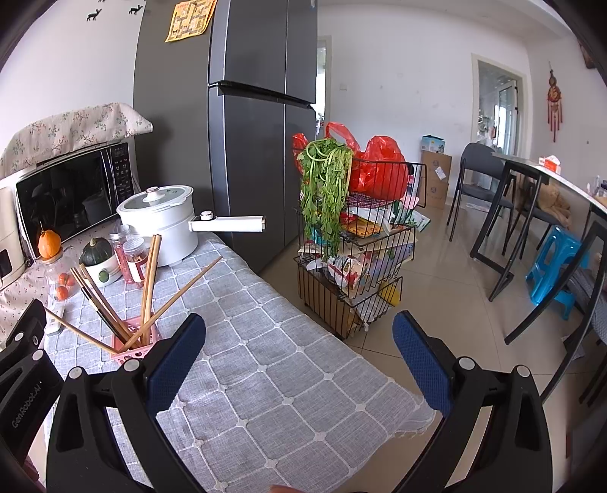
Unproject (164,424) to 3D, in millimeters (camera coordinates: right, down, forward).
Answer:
(-191, 246, 221)

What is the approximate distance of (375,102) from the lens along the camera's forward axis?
2.227 metres

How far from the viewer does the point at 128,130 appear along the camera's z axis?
0.542 m

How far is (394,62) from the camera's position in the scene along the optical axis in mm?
1876

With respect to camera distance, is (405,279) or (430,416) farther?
(405,279)

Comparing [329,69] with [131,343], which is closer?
[131,343]

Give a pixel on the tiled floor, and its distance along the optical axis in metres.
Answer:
(436, 273), 1.135 metres

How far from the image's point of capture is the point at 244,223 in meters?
0.592

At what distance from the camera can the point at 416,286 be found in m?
1.036

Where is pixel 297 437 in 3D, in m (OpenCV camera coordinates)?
(-0.003, 0.237, 0.228)

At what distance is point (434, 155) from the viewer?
200.7 centimetres

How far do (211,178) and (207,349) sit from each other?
0.579 m

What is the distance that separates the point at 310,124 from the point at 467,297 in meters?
1.268

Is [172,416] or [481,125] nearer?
[172,416]

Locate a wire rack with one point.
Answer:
(356, 265)

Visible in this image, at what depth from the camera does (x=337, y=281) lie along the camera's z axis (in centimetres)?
64.9

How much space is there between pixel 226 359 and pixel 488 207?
3291mm

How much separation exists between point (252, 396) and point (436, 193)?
8.390 ft

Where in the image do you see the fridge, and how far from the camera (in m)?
[246,132], 0.732 m

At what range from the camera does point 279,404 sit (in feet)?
0.898
